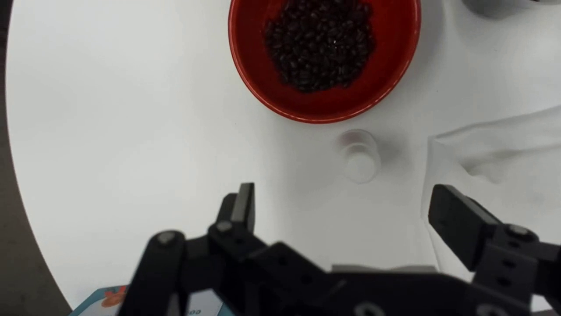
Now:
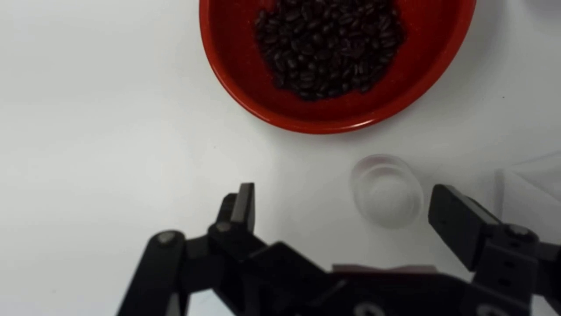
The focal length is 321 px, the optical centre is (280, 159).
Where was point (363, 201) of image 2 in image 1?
[344, 168]
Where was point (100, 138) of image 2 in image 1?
[140, 116]
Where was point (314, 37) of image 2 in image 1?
[310, 45]
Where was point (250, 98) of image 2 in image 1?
[268, 98]
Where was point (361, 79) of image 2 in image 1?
[343, 77]
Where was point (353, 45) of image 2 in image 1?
[337, 52]
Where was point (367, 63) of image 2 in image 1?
[347, 65]
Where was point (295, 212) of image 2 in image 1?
[295, 169]
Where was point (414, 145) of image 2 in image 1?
[378, 123]
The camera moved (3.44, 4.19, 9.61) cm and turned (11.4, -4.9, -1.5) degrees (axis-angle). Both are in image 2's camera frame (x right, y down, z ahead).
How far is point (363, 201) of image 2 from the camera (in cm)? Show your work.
Match in image 1: (344, 168)
Lens distortion: small
With the camera's turn undone = (344, 168) rotated by (-11.4, 4.9, 1.5) degrees = (374, 236)
Parallax in y = 236 - 201 = 35 px
Pixels from centre = 236 - 159 = 77 px
Depth = (focal length · move down - pixels from centre · move ahead) / parallax = (321 · 4.19 - 77 · 9.61) / 35 = (1344.99 - 739.97) / 35 = 605.02 / 35 = 17.3 cm
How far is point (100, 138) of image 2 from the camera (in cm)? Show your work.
Match in image 1: (140, 116)
Lens distortion: small
With the camera's turn undone = (140, 116) rotated by (-11.4, 4.9, 1.5) degrees = (173, 177)
Parallax in x = 173 - 100 = 73 px
Pixels from centre = 173 - 280 = -107 px
Depth = (focal length · move right - pixels from centre · move ahead) / parallax = (321 · 3.44 - (-107) · 9.61) / 73 = (1104.24 - (-1028.27)) / 73 = 2132.51 / 73 = 29.2 cm
